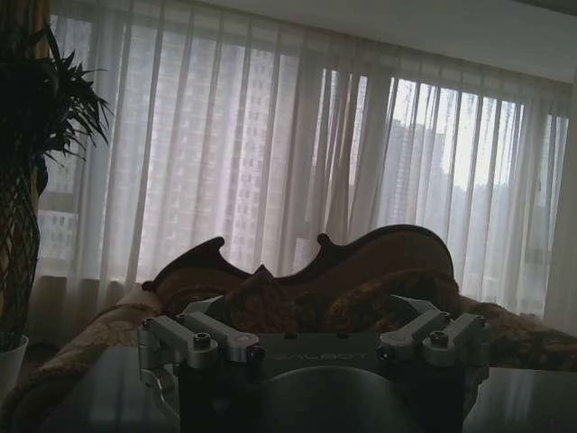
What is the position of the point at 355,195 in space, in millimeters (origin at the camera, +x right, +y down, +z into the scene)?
(476, -165, 2562)

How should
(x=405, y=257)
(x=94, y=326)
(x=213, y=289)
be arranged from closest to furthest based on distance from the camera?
(x=94, y=326) → (x=213, y=289) → (x=405, y=257)

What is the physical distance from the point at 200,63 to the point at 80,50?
731 mm

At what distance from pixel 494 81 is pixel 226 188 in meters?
2.21

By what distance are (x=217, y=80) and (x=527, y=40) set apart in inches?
74.21

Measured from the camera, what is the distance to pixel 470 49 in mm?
2246

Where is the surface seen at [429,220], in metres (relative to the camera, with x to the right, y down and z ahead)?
(1.056, 0.019, 2.667)

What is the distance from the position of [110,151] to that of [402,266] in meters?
1.89

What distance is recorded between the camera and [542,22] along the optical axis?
1.83 metres

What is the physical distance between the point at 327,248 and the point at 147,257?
3.918 ft

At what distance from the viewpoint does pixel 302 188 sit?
246.7cm

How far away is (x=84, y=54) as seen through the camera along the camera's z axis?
2.21 meters

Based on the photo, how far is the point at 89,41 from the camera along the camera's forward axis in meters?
2.21

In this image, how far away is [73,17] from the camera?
2.19m

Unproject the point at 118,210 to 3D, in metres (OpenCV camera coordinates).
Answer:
(-1.093, -0.047, 2.253)

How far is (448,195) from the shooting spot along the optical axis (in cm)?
268.9

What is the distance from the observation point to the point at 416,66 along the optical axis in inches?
103.07

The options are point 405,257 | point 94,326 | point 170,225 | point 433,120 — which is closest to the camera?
point 94,326

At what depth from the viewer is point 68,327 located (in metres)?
2.24

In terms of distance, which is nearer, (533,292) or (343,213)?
(343,213)

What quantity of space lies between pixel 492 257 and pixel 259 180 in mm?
1916

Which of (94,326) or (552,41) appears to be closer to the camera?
(94,326)
